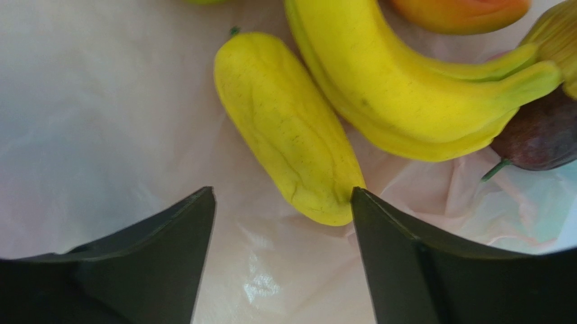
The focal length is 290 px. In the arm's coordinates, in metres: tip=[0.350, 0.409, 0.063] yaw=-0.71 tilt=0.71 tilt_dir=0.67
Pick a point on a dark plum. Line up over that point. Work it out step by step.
Dark plum: pixel (538, 135)
Spot straight below the gripper: (282, 192)
Gap right in the image ≈ 0.142 m
Gap up in the image ≈ 0.028 m
Image right, in the arm's axes = (cos(yaw), sin(yaw)) = (cos(-0.71), sin(-0.71)) = (0.758, -0.652)
Image up, in the arm's axes = (-sin(yaw), cos(yaw)) = (0.652, 0.758)
Move = gap right × image right + gap up × image up = 0.142 × (0.758, -0.652) + 0.028 × (0.652, 0.758) = (0.126, -0.071) m
Goal = tip + move = (0.350, 0.409) + (0.126, -0.071) = (0.476, 0.338) m
Distance to move = √(0.126² + (-0.071)²) = 0.145 m
Lined up before moving (within 0.02 m)? 0.145 ≥ 0.02, so no
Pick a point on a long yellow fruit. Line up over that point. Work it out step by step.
Long yellow fruit: pixel (291, 128)
Spot straight below the gripper: (282, 192)
Gap right in the image ≈ 0.004 m
Gap up in the image ≈ 0.034 m
Image right, in the arm's axes = (cos(yaw), sin(yaw)) = (cos(-0.71), sin(-0.71)) = (0.758, -0.652)
Image up, in the arm's axes = (-sin(yaw), cos(yaw)) = (0.652, 0.758)
Move = gap right × image right + gap up × image up = 0.004 × (0.758, -0.652) + 0.034 × (0.652, 0.758) = (0.025, 0.023) m
Goal = tip + move = (0.350, 0.409) + (0.025, 0.023) = (0.375, 0.432) m
Distance to move = √(0.025² + 0.023²) = 0.034 m
Lined up before moving (within 0.02 m)? 0.034 ≥ 0.02, so no
